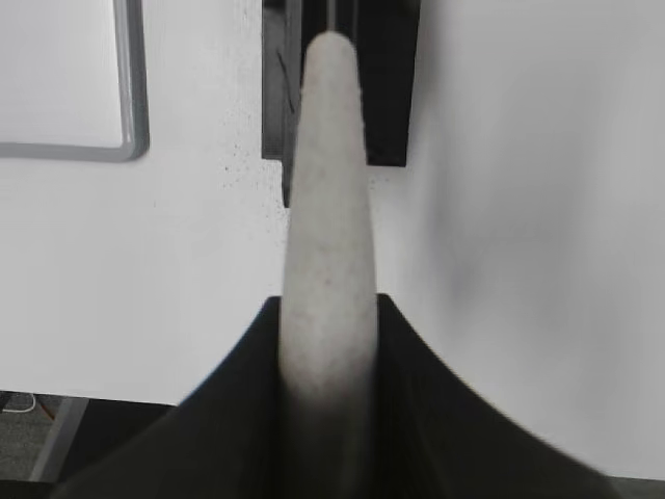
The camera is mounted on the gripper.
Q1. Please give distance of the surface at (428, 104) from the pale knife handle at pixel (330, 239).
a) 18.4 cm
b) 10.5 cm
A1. a) 18.4 cm

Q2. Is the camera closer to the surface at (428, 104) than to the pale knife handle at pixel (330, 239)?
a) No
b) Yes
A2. a) No

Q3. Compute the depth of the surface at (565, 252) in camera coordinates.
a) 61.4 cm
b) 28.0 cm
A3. b) 28.0 cm

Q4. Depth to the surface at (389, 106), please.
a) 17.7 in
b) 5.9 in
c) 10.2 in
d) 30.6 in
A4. c) 10.2 in

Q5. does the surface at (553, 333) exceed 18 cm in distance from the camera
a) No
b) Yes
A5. b) Yes

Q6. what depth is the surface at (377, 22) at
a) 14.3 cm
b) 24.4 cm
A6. b) 24.4 cm

